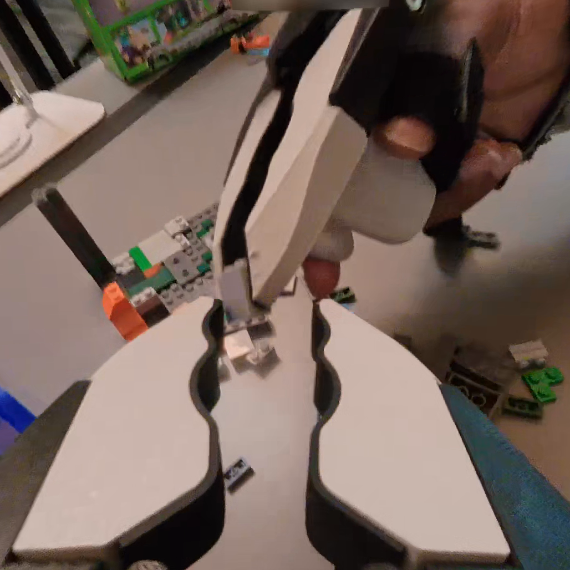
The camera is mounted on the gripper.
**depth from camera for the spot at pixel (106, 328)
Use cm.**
That's 30.1 cm.

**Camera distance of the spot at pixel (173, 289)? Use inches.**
Looks like 12.1 in.

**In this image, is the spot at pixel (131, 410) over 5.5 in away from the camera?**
nope

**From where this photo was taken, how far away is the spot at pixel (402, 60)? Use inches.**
5.7 in, roughly.

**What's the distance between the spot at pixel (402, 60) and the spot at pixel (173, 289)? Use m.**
It comes to 0.210 m.

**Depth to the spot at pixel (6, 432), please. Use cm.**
Roughly 25.8 cm.

